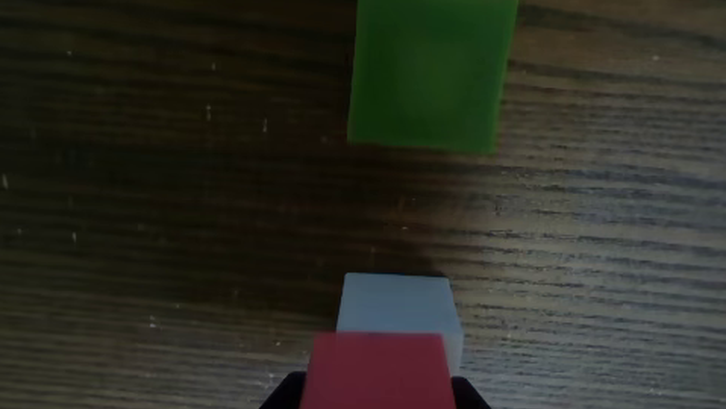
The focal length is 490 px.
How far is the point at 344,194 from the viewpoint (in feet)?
0.383

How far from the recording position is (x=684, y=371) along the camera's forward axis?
12.7 centimetres

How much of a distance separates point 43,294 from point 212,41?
0.262 feet

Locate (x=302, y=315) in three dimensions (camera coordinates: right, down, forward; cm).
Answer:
(-1.6, 2.9, 12.6)

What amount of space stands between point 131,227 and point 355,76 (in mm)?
72

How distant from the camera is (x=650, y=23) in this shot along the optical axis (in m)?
0.104

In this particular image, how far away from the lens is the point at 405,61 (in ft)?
0.271

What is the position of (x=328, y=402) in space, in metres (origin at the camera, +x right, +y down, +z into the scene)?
(-0.006, 0.032, 0.079)

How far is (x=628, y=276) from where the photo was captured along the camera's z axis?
0.394ft

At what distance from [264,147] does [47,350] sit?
0.275ft

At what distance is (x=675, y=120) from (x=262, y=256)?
0.101 m

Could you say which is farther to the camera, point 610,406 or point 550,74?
point 610,406

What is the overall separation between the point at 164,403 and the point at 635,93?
14.4 cm

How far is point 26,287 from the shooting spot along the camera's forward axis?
4.98 inches

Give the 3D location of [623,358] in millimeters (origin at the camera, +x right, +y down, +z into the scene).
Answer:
(69, 41, 127)

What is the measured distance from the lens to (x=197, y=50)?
0.109 m

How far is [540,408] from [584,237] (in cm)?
5.1

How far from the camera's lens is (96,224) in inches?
4.76

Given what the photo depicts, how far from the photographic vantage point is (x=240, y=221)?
0.120 m

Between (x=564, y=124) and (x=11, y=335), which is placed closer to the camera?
(x=564, y=124)
